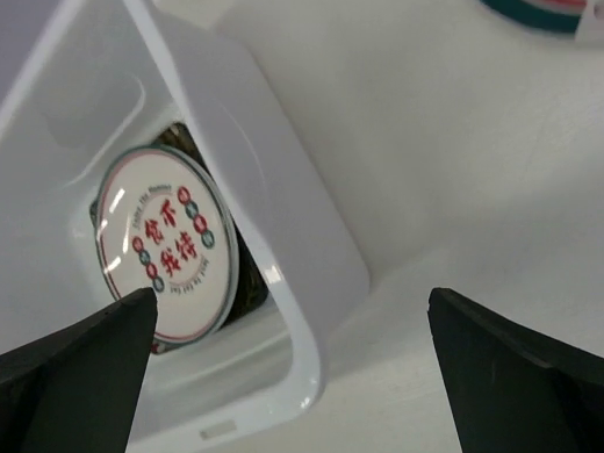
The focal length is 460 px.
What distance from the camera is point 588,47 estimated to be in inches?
10.75

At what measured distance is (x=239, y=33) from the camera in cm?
40.8

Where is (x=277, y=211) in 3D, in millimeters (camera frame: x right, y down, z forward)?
(-16, -9, 287)

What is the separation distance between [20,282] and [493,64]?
539 millimetres

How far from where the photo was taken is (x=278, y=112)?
0.382 m

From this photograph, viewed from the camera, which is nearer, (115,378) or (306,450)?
(115,378)

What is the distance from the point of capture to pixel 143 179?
0.437 m

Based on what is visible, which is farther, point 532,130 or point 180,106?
point 532,130

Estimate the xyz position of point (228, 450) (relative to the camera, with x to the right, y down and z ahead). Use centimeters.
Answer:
(-8.2, 25.0, 50.4)

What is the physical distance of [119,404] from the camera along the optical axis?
11.8 centimetres

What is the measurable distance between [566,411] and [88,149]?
1.606ft

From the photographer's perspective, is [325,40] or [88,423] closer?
[88,423]

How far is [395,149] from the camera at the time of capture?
1.140 feet

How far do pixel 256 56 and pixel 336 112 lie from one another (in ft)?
0.311

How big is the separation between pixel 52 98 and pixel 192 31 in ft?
0.479

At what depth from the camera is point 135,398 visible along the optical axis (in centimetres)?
13.1

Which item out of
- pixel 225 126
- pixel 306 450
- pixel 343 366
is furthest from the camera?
pixel 306 450

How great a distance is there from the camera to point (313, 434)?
0.434m

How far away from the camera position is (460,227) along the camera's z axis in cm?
33.0

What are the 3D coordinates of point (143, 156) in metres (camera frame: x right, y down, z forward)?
(-0.151, -0.067, 0.432)

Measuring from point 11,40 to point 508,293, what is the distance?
20.37 inches

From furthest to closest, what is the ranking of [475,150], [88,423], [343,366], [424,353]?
[343,366], [424,353], [475,150], [88,423]
